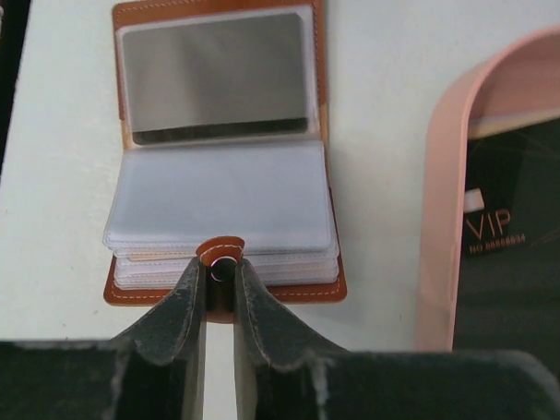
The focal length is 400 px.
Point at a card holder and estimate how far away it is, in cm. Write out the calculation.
Location: (220, 59)
Opposite edges: (124, 152), (325, 150)
Size in the image = √((325 - 124)² + (152 - 150)²) = 201 px
Actual size ≈ 9.7 cm
Depth = focal length · actual size / size in the image = 400 · 9.7 / 201 = 19.3 cm
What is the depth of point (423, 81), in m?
0.19
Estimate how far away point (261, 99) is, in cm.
19.5
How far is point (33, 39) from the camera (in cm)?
20.7
